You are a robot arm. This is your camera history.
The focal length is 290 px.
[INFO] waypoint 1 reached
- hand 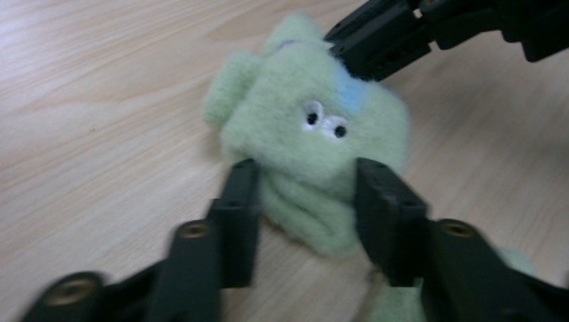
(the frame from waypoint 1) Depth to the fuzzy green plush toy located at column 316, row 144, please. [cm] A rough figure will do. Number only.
11
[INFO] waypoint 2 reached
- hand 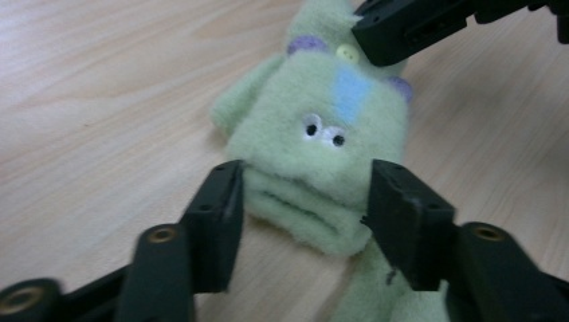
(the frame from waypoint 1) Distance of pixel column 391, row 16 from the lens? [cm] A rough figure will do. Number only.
11
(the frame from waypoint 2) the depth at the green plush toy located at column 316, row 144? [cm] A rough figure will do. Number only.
11
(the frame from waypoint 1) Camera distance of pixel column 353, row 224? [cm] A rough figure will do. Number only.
9
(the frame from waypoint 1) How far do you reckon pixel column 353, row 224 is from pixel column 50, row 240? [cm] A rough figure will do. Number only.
10
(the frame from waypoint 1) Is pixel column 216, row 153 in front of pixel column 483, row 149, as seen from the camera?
Yes.
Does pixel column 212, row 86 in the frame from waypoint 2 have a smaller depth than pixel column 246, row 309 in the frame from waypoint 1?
No.
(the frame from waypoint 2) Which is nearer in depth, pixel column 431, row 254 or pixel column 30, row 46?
pixel column 431, row 254
